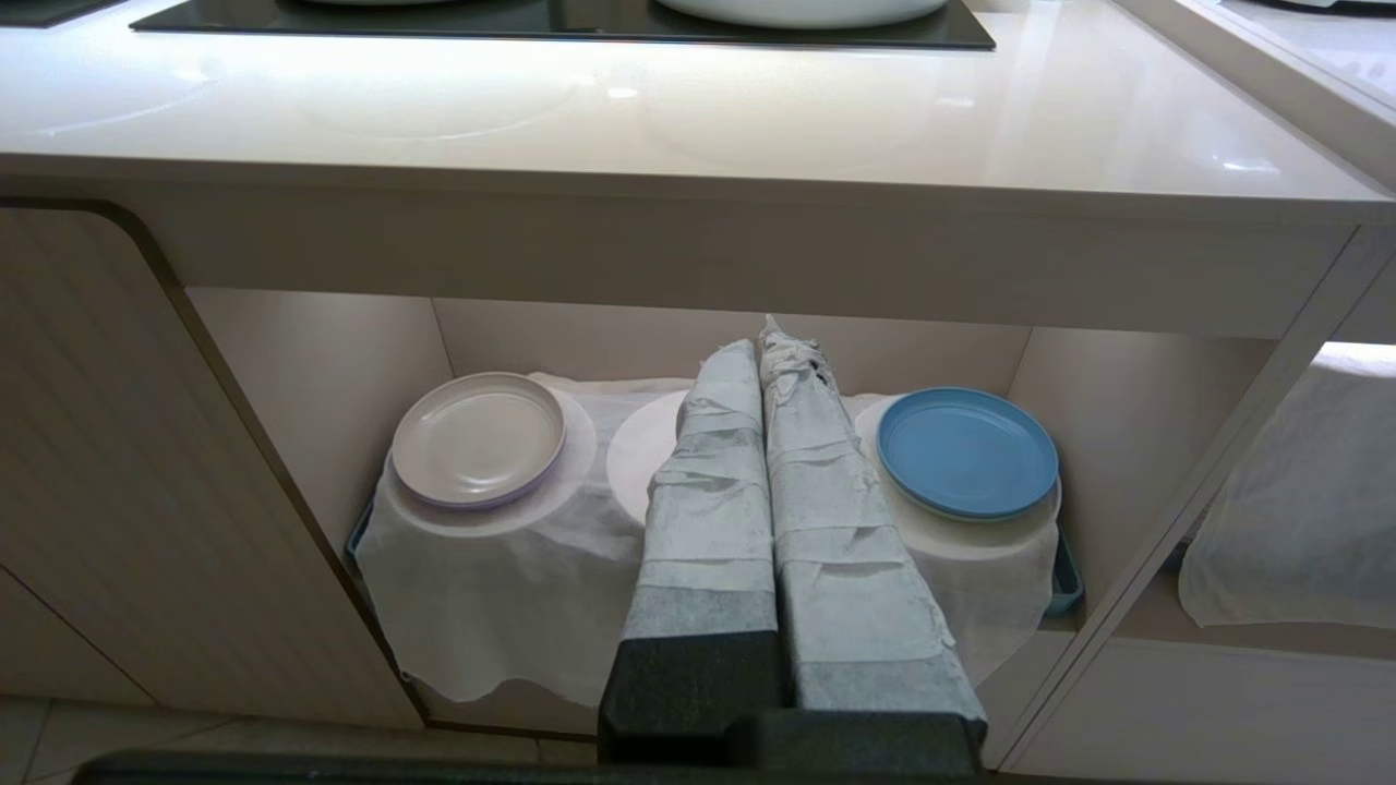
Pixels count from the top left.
Query: Suppose a fan blew on the cream plate at pixel (482, 432) from the side that faces away from the centre of the picture. Which way would it get pushed, left or right?
Result: Right.
Query: On a centred gripper, which side is a bumper pad against the wrinkled white cloth at pixel (986, 563) least needed, left or right?
Result: Left.
Query: Where, right or left, would the cream plate at pixel (482, 432) be in a top-bottom flipped copy of the picture?
Result: Left.
Query: Is the left half of the image free of the wrinkled white cloth at pixel (986, 563)?
Result: Yes.
